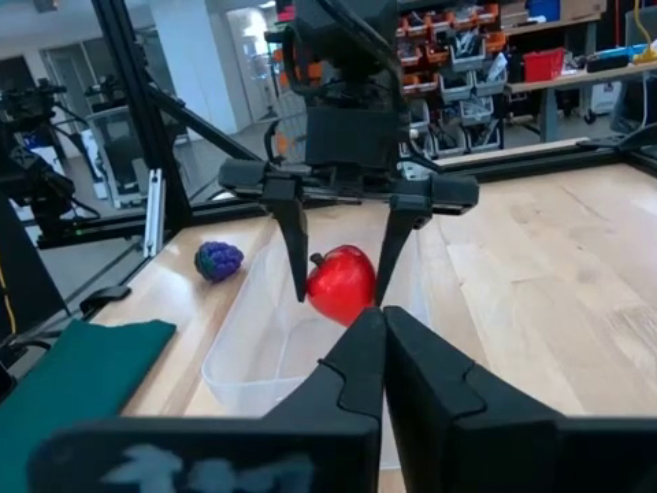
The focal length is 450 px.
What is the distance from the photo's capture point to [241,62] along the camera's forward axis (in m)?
4.635

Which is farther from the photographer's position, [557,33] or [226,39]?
[226,39]

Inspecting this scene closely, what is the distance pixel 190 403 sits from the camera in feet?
1.174

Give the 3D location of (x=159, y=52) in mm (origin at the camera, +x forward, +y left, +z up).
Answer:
(4583, 1749, 2003)

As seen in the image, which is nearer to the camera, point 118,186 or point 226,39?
point 118,186

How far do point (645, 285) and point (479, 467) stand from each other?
0.424 m

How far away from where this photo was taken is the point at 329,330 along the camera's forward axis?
0.416 metres

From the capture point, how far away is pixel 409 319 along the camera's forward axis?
0.094m

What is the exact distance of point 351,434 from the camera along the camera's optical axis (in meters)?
0.034

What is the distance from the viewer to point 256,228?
695 mm

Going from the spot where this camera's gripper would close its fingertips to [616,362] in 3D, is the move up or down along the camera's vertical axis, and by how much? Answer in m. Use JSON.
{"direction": "down", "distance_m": 0.066}

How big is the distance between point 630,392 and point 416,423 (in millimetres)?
298

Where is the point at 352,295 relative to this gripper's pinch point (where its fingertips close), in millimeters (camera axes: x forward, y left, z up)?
(213, -5, -17)

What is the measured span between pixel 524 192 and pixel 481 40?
1600mm

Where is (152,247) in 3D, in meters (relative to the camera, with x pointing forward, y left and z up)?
(0.679, 0.269, -0.001)

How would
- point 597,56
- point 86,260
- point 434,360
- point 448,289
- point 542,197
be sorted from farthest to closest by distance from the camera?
point 86,260 → point 597,56 → point 542,197 → point 448,289 → point 434,360

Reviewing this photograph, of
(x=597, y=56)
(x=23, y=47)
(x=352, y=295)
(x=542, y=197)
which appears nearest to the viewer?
(x=352, y=295)

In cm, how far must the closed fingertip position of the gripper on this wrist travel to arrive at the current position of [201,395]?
30.1

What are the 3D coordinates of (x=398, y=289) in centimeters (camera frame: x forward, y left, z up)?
(41.3, -6.6, -4.0)

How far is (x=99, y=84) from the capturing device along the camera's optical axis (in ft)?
11.735

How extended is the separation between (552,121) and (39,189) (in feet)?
8.060

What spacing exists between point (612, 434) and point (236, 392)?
25.2 centimetres

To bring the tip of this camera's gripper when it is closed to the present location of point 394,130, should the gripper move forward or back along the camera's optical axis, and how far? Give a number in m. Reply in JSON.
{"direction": "forward", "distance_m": 0.168}

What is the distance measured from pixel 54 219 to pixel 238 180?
62.5 cm

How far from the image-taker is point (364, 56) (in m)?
0.275

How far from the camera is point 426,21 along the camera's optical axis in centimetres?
194.4

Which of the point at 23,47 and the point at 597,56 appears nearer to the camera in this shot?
the point at 597,56
